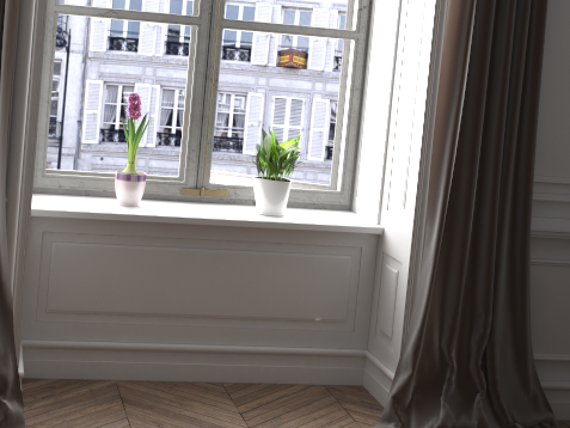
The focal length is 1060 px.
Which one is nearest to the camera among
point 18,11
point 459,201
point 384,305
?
point 18,11

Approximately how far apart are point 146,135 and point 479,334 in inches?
151

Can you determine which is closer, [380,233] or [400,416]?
[400,416]

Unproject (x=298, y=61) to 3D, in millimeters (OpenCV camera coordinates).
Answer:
(96, -1091, 7534)

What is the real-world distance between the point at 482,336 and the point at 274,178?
41.8 inches

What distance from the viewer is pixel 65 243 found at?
4.22 m

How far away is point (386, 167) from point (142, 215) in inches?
41.5

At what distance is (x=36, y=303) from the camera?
4.23 m

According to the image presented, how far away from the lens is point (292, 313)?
14.8 feet

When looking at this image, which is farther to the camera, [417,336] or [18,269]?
[417,336]

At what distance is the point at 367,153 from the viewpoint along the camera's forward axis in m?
4.69

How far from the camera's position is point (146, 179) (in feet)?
15.0

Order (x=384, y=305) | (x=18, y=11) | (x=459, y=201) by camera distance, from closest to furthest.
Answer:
1. (x=18, y=11)
2. (x=459, y=201)
3. (x=384, y=305)

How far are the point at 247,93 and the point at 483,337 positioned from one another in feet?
12.4

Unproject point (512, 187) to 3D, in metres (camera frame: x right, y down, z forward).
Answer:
(0.88, -0.11, 4.19)

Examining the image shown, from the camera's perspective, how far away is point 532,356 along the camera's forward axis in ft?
14.3

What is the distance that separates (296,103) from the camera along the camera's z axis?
24.9 feet

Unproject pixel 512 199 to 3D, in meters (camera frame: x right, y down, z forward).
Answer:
(0.88, -0.06, 4.20)

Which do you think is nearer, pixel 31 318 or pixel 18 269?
pixel 18 269

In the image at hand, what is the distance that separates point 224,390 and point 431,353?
0.86 metres

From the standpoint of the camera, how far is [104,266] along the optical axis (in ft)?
14.0

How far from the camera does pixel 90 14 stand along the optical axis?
172 inches

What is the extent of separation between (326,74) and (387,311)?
11.3 feet
